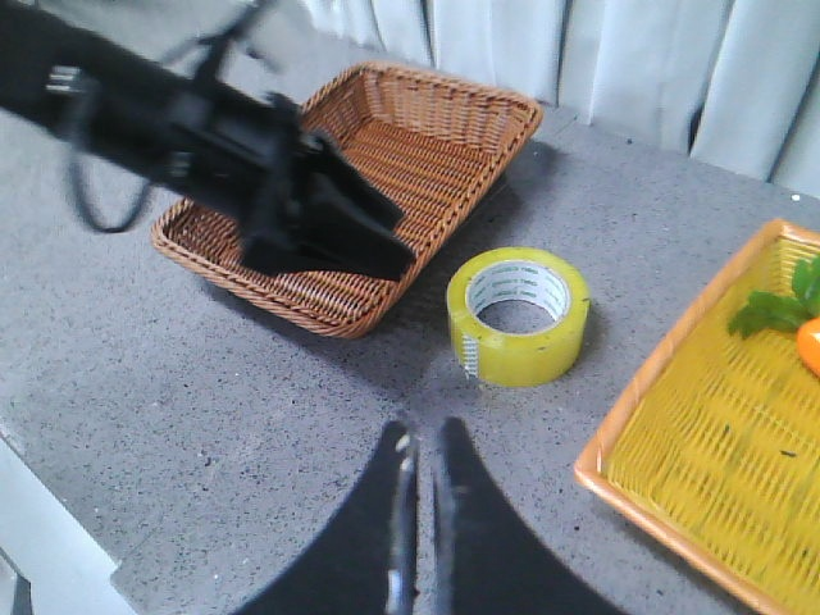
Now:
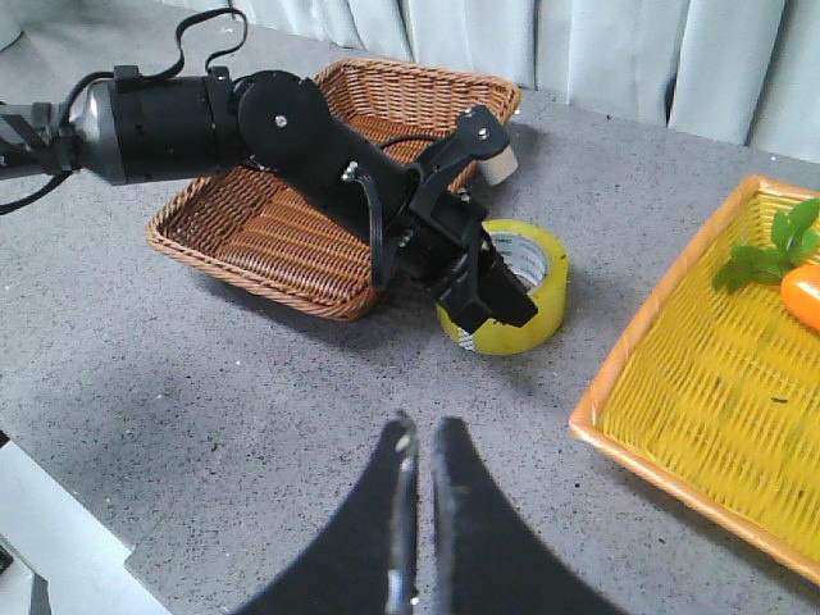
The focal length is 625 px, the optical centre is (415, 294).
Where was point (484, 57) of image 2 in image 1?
[506, 69]
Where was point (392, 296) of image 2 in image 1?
[399, 315]
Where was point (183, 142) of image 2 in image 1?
moved
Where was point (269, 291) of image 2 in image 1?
[273, 305]
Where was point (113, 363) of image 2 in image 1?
[109, 365]
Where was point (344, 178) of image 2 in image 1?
moved
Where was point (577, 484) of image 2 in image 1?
[576, 527]
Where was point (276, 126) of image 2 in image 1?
moved
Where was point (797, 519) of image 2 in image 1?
[800, 582]
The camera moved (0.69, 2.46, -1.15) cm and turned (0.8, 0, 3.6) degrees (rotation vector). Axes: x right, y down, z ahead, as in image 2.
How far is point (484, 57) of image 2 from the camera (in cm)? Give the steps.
In image 1: (506, 69)
Lens distortion: small
Without the rotation = (506, 69) rotated by (-0.8, 0, -3.6) degrees = (492, 74)
Shift in y = 74 - 57 = 17 px
Pixels from centre = 74 - 294 = -220 px
Depth = (focal length * move down - pixels from centre * move ahead) / shift = (625 * 2.46 - (-220) * (-1.15)) / 17 = (1537.5 - 253) / 17 = 1284.5 / 17 = 75.6 cm
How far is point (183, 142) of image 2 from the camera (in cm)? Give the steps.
In image 1: it moved, so can't triangulate
Depth: about 34.1 cm
